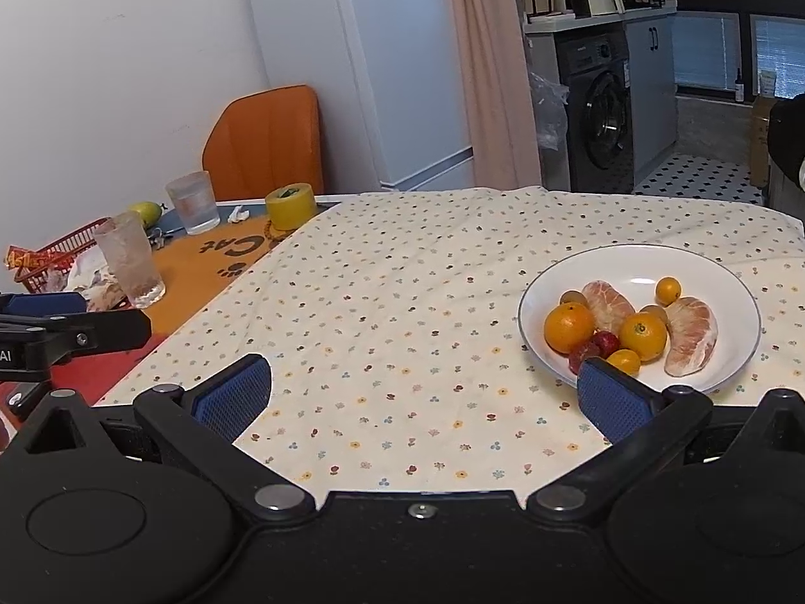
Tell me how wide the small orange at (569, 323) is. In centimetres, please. About 4.4 centimetres across.
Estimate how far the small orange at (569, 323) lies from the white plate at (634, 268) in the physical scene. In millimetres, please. Around 118 millimetres, point to point.
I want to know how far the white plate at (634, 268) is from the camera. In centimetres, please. Depth: 43.2 centimetres.
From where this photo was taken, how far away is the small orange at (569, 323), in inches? Maybe 14.3 inches.
